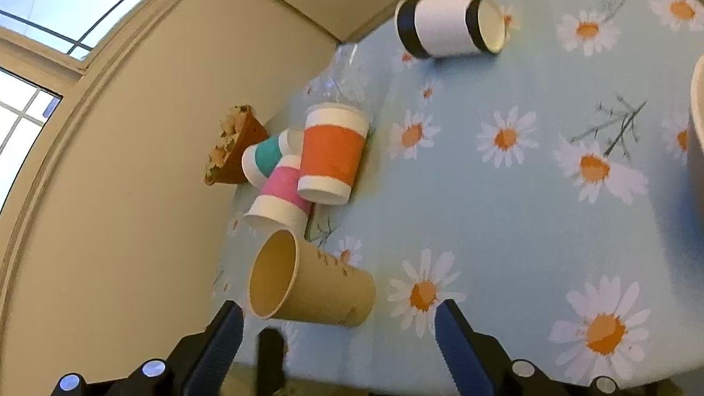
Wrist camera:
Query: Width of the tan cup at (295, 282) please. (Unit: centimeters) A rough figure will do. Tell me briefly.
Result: The real width of the tan cup at (295, 282) is roughly 5 centimeters.
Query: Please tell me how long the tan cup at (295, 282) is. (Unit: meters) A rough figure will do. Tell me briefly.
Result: The estimate for the length of the tan cup at (295, 282) is 0.10 meters.
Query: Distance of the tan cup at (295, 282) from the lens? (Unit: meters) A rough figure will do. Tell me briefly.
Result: The tan cup at (295, 282) appears at a camera distance of 0.20 meters.
